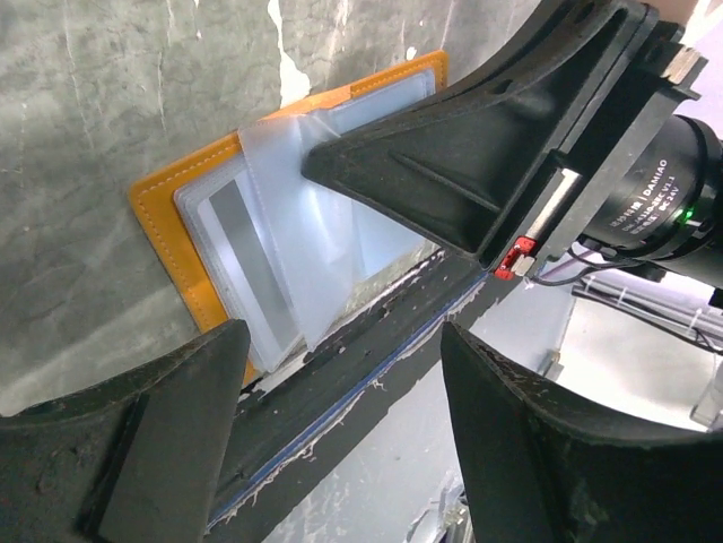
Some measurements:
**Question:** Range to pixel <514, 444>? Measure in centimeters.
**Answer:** 8 cm

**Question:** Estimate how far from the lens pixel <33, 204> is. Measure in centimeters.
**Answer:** 12 cm

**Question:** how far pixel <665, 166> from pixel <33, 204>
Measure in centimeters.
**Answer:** 21 cm

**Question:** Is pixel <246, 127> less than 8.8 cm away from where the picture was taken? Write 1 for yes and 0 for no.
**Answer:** 0

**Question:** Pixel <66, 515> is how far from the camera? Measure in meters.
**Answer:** 0.06 m

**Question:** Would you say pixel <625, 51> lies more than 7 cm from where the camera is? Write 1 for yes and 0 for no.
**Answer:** 1

